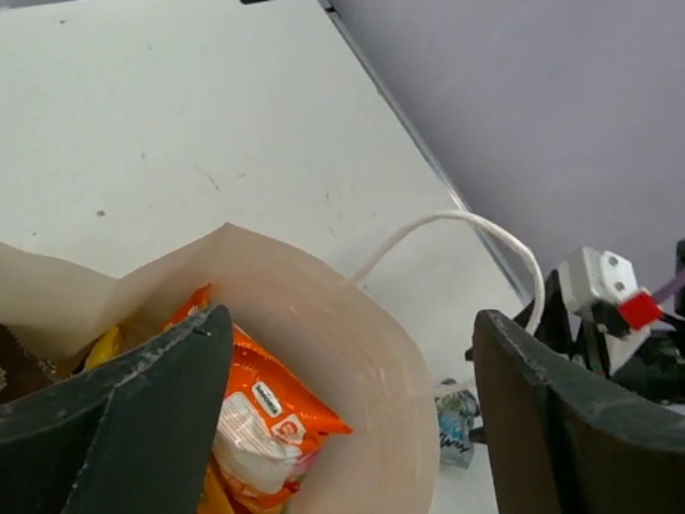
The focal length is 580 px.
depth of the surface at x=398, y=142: 72.8 centimetres
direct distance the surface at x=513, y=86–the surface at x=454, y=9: 11.6 centimetres
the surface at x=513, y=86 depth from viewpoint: 67.1 centimetres
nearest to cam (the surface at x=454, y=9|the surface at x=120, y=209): the surface at x=120, y=209
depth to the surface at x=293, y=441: 31.9 centimetres
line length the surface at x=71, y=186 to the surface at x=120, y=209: 4.4 centimetres
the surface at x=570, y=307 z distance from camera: 37.9 centimetres
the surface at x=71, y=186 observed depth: 51.5 centimetres
